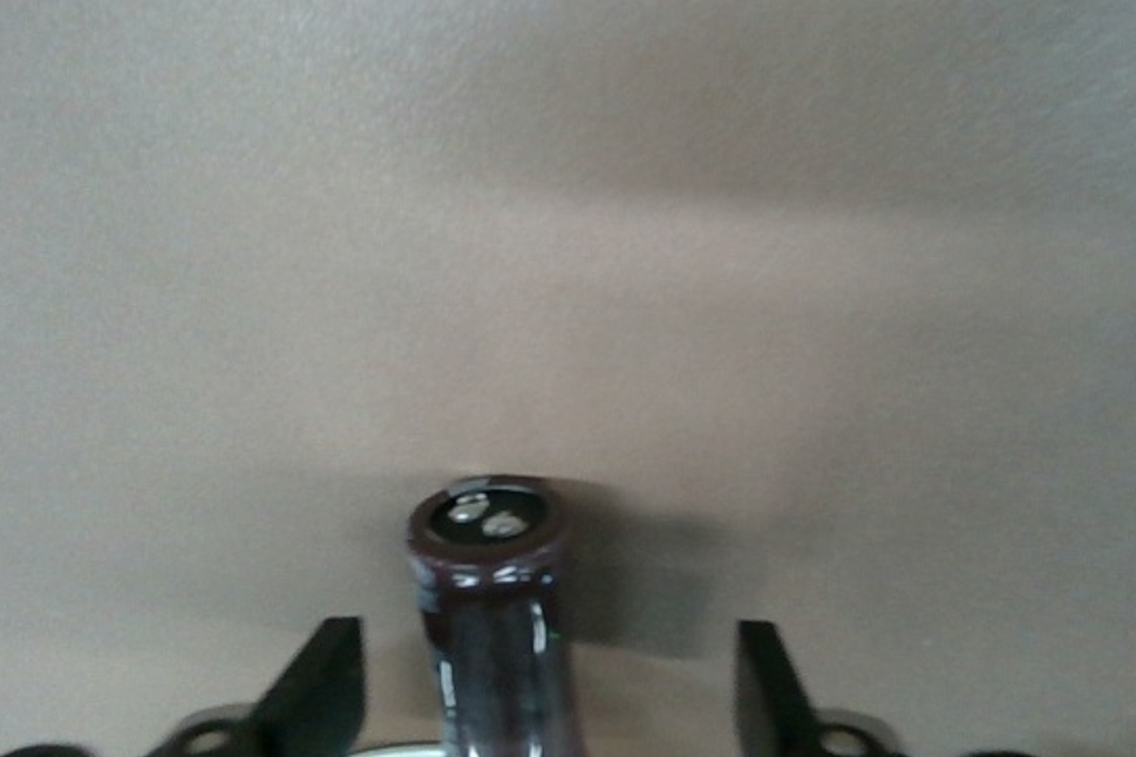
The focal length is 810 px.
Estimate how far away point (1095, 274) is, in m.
0.133
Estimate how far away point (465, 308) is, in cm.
14.7
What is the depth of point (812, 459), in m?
0.150
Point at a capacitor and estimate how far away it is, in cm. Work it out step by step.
Location: (492, 668)
Edges: (432, 657), (568, 647)
Size in the image = sqrt((568 - 432)^2 + (657 - 647)^2) = 136 px
Physical size ≈ 2.4 cm
Distance = focal length * physical size / size in the image = 810 * 2.4 / 136 = 14.3 cm
